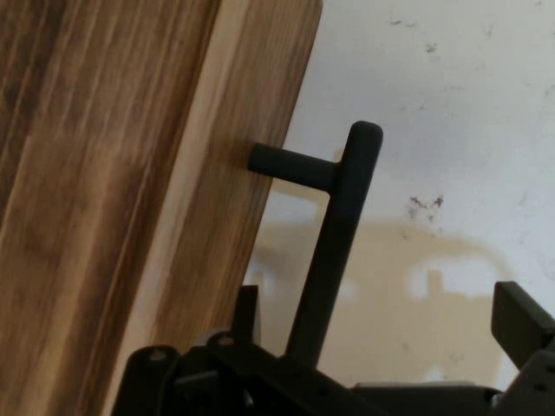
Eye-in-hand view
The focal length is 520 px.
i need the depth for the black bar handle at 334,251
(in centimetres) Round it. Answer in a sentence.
The camera sees the black bar handle at 334,251 at a depth of 23 centimetres.
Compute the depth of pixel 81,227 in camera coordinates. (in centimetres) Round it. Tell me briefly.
Pixel 81,227 sits 18 centimetres from the camera.
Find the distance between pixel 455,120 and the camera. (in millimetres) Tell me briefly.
The camera is separated from pixel 455,120 by 294 millimetres.
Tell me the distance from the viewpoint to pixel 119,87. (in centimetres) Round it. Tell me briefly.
Pixel 119,87 sits 18 centimetres from the camera.
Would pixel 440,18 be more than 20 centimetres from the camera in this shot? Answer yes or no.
Yes.
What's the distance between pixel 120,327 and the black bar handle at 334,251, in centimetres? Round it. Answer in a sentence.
The vector from pixel 120,327 to the black bar handle at 334,251 has a length of 10 centimetres.
